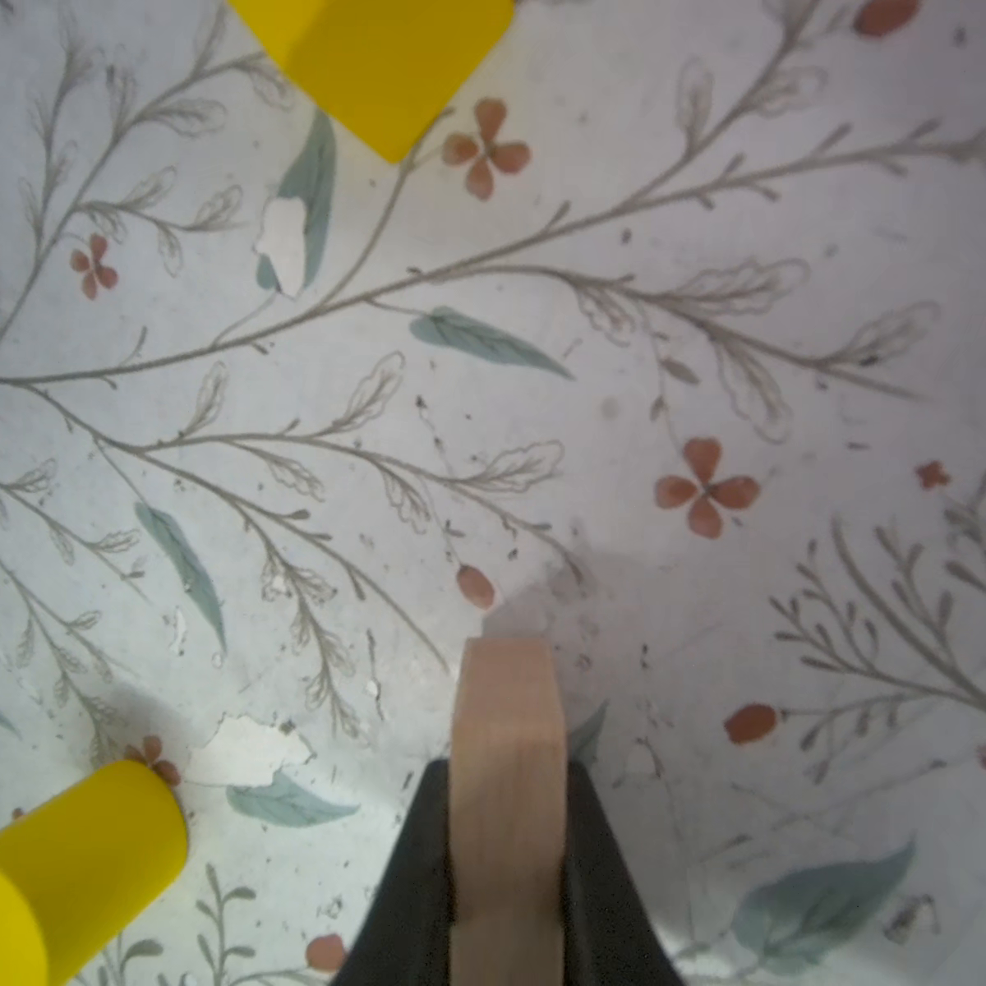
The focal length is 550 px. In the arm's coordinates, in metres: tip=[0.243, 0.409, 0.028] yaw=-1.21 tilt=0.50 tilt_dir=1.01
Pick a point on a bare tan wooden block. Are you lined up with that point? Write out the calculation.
Bare tan wooden block: pixel (507, 750)
Going straight down, the gripper lands at: (501, 794)
Error right in the image ≈ 0.007 m
Error up in the image ≈ 0.018 m
Image right, in the arm's axes = (cos(yaw), sin(yaw)) = (cos(-1.21), sin(-1.21)) = (0.353, -0.936)
Image up, in the arm's axes = (-sin(yaw), cos(yaw)) = (0.936, 0.353)
Move = error right * image right + error up * image up = 0.007 * (0.353, -0.936) + 0.018 * (0.936, 0.353) = (0.019, 0.000) m
Goal = tip + move = (0.243, 0.409) + (0.019, 0.000) = (0.262, 0.409) m
Length of the move = sqrt(0.019^2 + 0.000^2) = 0.019 m
Lined up (within 0.02 m)? 0.019 < 0.02, so yes
